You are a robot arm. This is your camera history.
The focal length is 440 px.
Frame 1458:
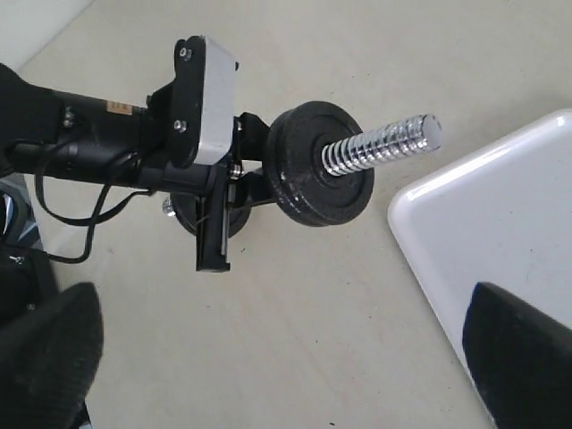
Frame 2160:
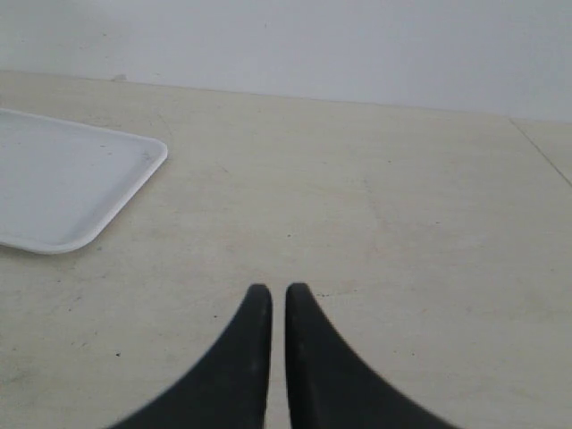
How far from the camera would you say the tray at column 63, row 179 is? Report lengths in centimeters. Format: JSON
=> {"value_cm": 44.2}
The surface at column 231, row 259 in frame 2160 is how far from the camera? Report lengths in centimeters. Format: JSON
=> {"value_cm": 37.1}
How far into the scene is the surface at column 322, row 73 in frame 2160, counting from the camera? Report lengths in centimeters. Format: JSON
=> {"value_cm": 63.8}
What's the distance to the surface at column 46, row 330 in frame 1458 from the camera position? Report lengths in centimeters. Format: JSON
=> {"value_cm": 9.4}
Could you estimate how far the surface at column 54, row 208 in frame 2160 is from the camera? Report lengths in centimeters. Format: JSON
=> {"value_cm": 40.4}
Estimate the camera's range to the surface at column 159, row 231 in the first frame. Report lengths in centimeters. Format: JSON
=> {"value_cm": 53.6}
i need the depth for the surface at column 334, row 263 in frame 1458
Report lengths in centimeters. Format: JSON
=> {"value_cm": 43.1}
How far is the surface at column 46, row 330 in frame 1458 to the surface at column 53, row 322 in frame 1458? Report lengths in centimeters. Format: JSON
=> {"value_cm": 0.3}
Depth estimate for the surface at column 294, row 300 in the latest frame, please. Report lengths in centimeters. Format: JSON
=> {"value_cm": 10.4}
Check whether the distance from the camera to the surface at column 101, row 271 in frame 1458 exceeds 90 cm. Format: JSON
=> {"value": false}
